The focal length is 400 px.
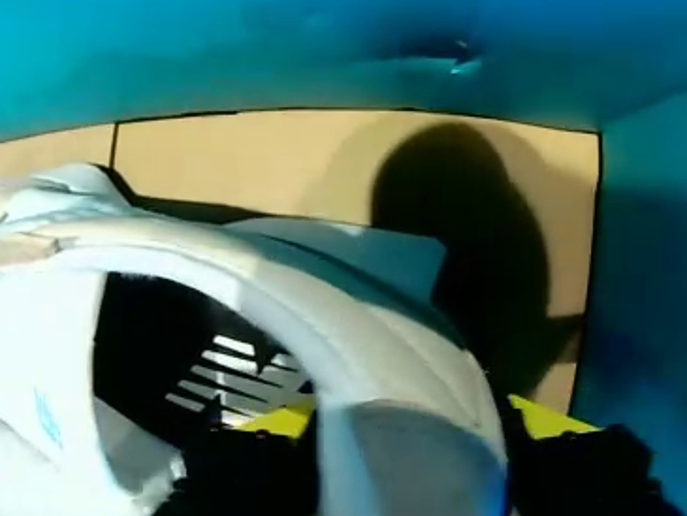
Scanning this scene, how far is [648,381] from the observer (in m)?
0.09

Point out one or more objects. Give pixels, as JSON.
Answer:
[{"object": "shoe", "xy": [392, 490]}]

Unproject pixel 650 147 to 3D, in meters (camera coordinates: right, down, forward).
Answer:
(0.095, -0.036, 0.094)

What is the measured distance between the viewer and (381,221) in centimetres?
14.4

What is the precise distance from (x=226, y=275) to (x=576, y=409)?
14.7 centimetres

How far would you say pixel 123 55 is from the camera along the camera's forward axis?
0.297 ft

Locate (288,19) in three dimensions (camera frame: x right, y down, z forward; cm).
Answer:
(-1.5, -5.3, 7.8)

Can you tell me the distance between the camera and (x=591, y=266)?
0.14 m

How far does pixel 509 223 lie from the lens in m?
0.14

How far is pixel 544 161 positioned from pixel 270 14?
0.367ft

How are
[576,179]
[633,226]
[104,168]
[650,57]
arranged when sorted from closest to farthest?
[650,57] → [633,226] → [576,179] → [104,168]

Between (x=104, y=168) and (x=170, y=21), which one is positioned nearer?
(x=170, y=21)

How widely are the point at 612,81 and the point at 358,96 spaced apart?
8.2cm

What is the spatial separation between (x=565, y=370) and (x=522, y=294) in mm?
39

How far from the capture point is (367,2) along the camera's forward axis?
2.72 inches

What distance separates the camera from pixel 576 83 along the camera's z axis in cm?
9.1

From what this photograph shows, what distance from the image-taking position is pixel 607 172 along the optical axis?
0.409ft

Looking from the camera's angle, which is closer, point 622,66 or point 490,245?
point 622,66
